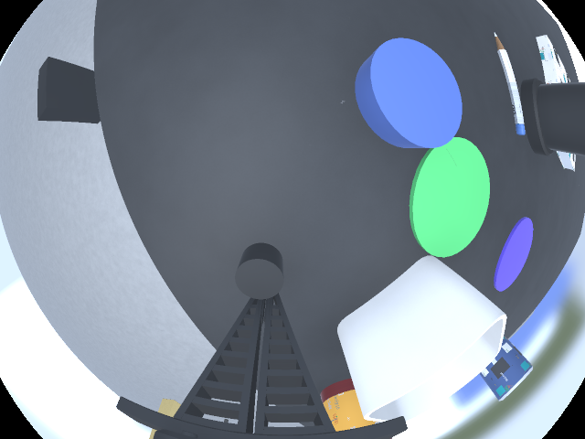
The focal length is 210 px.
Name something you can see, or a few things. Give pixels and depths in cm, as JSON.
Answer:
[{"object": "cap", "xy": [260, 272], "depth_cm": 9.8}, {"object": "cylinder", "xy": [409, 95], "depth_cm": 7.5}, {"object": "bin", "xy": [419, 341], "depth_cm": 8.2}, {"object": "coaster", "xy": [449, 198], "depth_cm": 11.0}]

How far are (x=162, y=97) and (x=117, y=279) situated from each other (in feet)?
5.49

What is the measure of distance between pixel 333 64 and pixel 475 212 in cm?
14.5

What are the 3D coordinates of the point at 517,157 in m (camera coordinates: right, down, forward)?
(0.219, -0.060, 0.108)

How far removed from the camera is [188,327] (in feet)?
4.08

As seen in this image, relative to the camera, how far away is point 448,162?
103 millimetres

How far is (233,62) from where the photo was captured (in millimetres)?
85

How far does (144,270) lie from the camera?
3.577 feet

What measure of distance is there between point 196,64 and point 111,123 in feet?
0.23

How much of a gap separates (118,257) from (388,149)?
1602mm

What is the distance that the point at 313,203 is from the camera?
0.11 metres

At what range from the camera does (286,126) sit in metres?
0.10

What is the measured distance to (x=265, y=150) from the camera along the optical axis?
0.331ft

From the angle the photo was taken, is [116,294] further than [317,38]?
Yes

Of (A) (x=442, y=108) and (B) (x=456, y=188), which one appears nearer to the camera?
(A) (x=442, y=108)

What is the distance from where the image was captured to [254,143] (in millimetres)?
100

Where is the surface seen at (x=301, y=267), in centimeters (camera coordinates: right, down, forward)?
(0.5, 2.9, 12.1)
